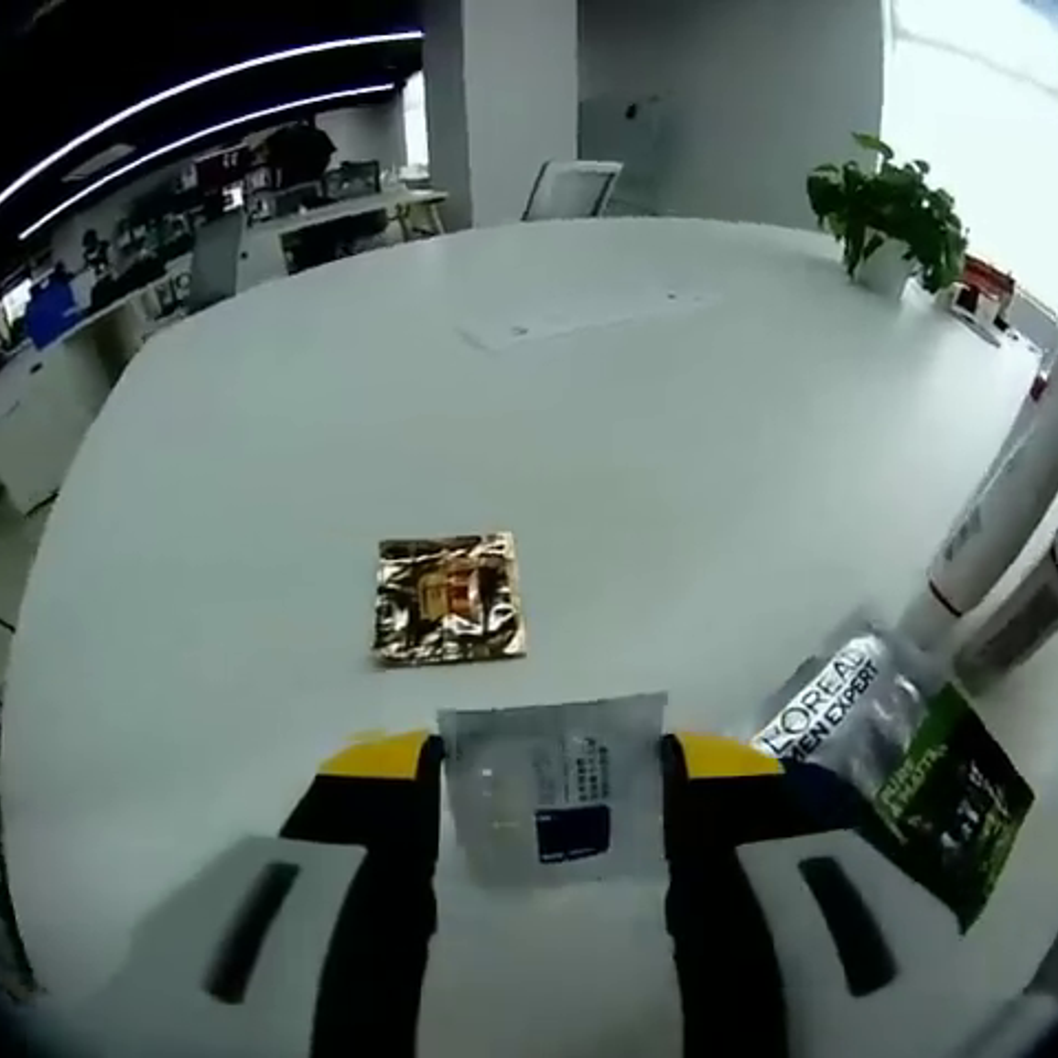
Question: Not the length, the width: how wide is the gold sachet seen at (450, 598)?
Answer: Approx. 6 centimeters.

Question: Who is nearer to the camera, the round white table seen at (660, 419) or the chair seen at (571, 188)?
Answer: The round white table.

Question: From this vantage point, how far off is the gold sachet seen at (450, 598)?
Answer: Approx. 20 centimeters.

